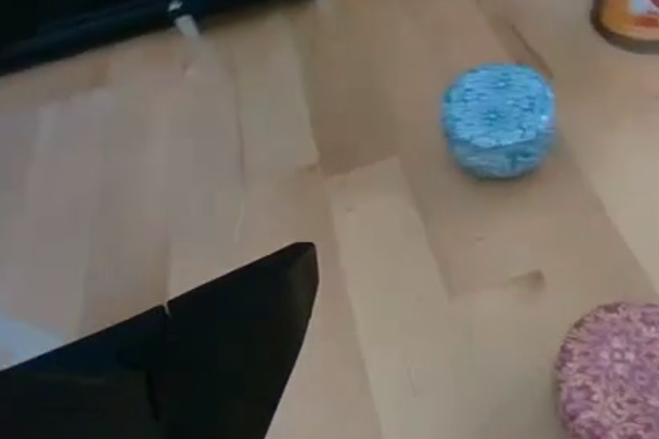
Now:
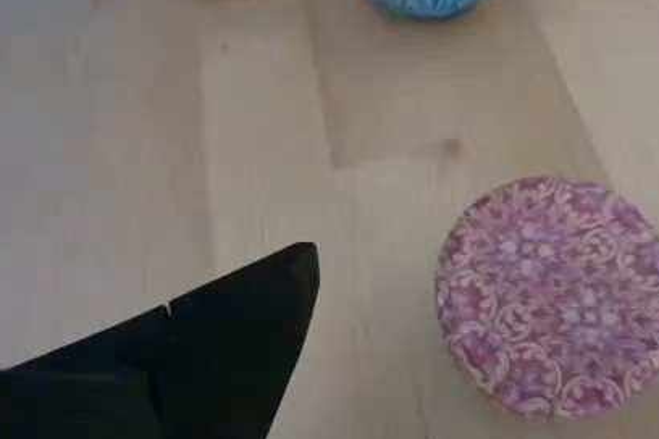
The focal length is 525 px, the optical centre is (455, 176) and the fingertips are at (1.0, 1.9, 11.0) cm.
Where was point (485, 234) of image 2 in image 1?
[587, 347]
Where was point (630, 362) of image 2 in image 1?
out of view
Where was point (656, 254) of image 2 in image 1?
out of view
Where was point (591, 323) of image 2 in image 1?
out of view
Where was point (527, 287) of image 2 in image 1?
[621, 383]
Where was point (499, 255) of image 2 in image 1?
[599, 361]
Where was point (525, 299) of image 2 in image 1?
[622, 391]
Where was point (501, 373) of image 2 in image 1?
out of view
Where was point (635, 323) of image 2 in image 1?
out of view
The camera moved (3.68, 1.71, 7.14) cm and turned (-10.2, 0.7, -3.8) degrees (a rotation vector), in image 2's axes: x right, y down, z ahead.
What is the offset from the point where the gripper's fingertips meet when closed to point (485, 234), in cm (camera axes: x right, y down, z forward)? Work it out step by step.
Same point in image 1: (587, 347)
Lens distortion: small
Without the rotation = (587, 347) rotated by (10.2, -0.7, 3.8) degrees = (567, 256)
Shift in x = 567 - 485 = 82 px
Pixels from centre = 567 - 455 = 112 px
Depth = (focal length × move right - pixels from centre × move ahead) / shift = (525 × 3.68 - 112 × 7.14) / 82 = (1932 - 799.68) / 82 = 1132.32 / 82 = 13.8 cm
Right of the camera = (x - centre x) × depth / focal length = (485 - 455) × 13.8 / 525 = 0.8 cm
Down from the camera = (y - centre y) × depth / focal length = (234 - 176) × 13.8 / 525 = 1.5 cm
From the fingertips = (right, down, depth) - fingertips = (0.8, 1.5, 13.8) - (1.0, 1.9, 11.0) = (-0.2, -0.4, 2.8) cm
Between the fingers? no
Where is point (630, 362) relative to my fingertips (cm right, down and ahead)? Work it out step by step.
Same point in image 1: out of view, so can't triangulate
Depth ≈ 12.4 cm
Right of the camera = (x - centre x) × depth / focal length = (630 - 455) × 12.4 / 525 = 4.1 cm
Down from the camera = (y - centre y) × depth / focal length = (362 - 176) × 12.4 / 525 = 4.4 cm
From the fingertips = (right, down, depth) - fingertips = (4.1, 4.4, 12.4) - (1.0, 1.9, 11.0) = (3.1, 2.5, 1.4) cm
Between the fingers? no
